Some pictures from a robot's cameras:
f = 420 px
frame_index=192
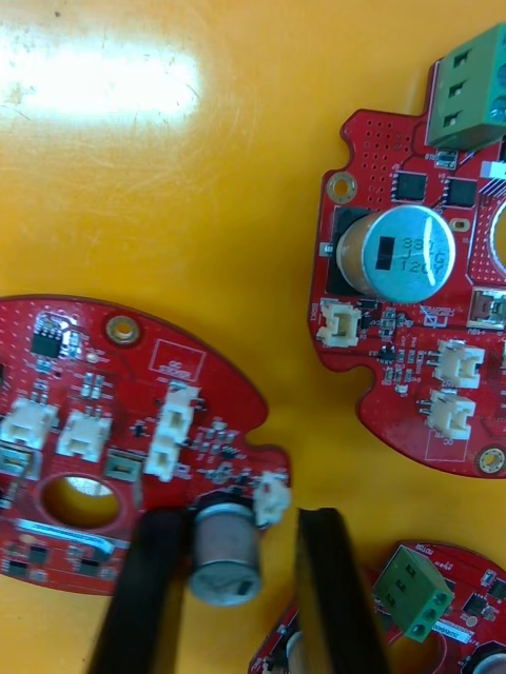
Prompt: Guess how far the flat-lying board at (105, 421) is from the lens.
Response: 91 millimeters

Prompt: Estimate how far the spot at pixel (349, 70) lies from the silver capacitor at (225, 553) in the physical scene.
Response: 102 millimeters

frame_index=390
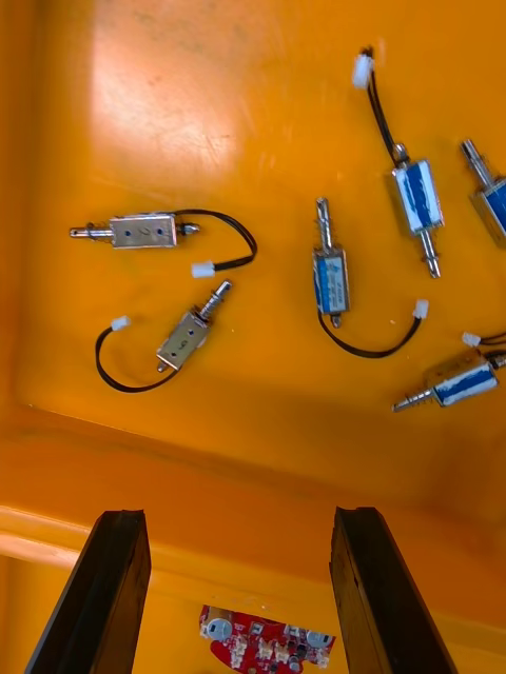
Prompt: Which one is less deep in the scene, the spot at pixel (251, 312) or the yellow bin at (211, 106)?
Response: The yellow bin at (211, 106)

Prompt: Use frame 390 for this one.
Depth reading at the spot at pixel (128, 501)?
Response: 202 millimeters

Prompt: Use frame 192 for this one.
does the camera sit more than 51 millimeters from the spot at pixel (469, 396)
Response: Yes

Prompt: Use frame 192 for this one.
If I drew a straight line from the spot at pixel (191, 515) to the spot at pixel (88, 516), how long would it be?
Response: 28 millimeters

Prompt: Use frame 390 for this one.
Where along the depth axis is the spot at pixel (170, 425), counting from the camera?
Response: 241 millimeters

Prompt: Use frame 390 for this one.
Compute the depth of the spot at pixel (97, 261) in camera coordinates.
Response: 211 millimeters

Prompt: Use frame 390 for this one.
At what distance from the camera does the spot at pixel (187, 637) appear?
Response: 295 millimeters

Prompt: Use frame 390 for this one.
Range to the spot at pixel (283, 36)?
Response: 175 millimeters

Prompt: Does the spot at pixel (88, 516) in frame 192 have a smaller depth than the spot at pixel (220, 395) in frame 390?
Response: Yes

